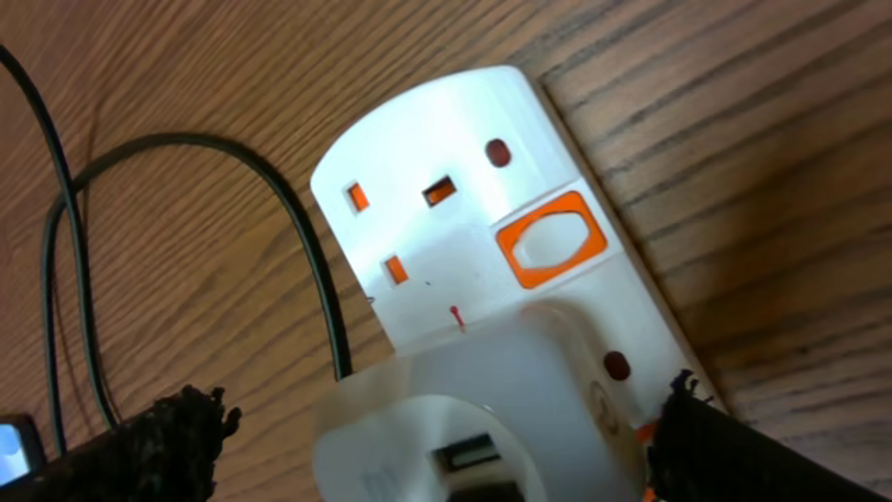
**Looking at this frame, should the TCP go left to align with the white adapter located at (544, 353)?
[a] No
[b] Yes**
a

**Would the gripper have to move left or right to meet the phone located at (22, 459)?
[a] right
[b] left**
b

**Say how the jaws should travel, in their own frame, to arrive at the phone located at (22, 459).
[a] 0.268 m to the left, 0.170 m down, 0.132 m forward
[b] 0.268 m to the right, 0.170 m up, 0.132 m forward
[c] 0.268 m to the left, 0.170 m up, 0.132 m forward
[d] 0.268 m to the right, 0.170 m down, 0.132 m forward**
a

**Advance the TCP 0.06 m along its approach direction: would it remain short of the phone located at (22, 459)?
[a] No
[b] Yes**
b

